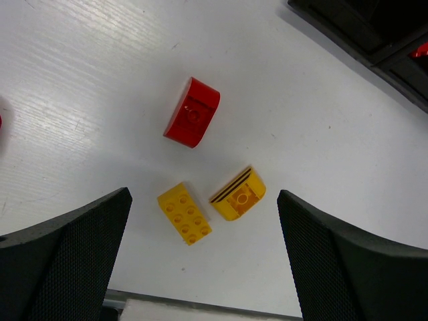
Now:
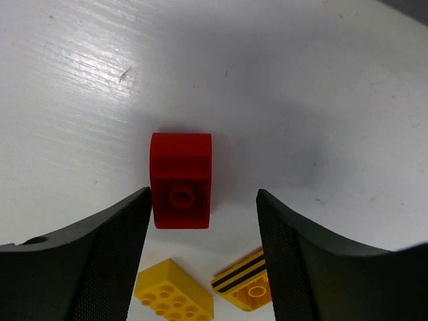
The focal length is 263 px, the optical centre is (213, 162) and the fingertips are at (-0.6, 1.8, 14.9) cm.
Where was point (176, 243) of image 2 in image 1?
[186, 169]
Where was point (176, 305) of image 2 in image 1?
[189, 212]
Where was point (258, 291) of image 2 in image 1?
[243, 199]
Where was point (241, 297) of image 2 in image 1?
[232, 203]
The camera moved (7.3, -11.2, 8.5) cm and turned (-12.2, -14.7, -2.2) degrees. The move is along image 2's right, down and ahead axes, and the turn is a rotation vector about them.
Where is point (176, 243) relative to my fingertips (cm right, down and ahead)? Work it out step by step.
Same point in image 1: (186, 169)
Lens distortion: small
Without the rotation = (186, 169) rotated by (12.2, 14.7, 2.2) degrees = (255, 112)
Shift in y = 112 - 243 = -131 px
Pixels from centre = 112 - 162 = -50 px
Depth = (focal length * move down - pixels from centre * move ahead) / shift = (263 * (-11.2) - (-50) * 8.5) / (-131) = (-2945.6 - (-425)) / (-131) = -2520.6 / (-131) = 19.2 cm
Right of the camera = (x - centre x) * depth / focal length = (176 - 213) * 19.2 / 263 = -2.7 cm
Down from the camera = (y - centre y) * depth / focal length = (243 - 162) * 19.2 / 263 = 5.9 cm
From the fingertips = (right, down, depth) - fingertips = (-2.7, 5.9, 19.2) - (-0.6, 1.8, 14.9) = (-2.1, 4.1, 4.3) cm
Between the fingers? no
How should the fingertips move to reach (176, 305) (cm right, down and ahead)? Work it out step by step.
Same point in image 1: (189, 212)
Lens distortion: small
Without the rotation = (189, 212) rotated by (12.2, 14.7, 2.2) degrees = (256, 156)
Shift in y = 156 - 305 = -149 px
Pixels from centre = 156 - 162 = -6 px
Depth = (focal length * move down - pixels from centre * move ahead) / shift = (263 * (-11.2) - (-6) * 8.5) / (-149) = (-2945.6 - (-51)) / (-149) = -2894.6 / (-149) = 19.4 cm
Right of the camera = (x - centre x) * depth / focal length = (176 - 213) * 19.4 / 263 = -2.7 cm
Down from the camera = (y - centre y) * depth / focal length = (305 - 162) * 19.4 / 263 = 10.5 cm
From the fingertips = (right, down, depth) - fingertips = (-2.7, 10.5, 19.4) - (-0.6, 1.8, 14.9) = (-2.1, 8.7, 4.5) cm
Between the fingers? no
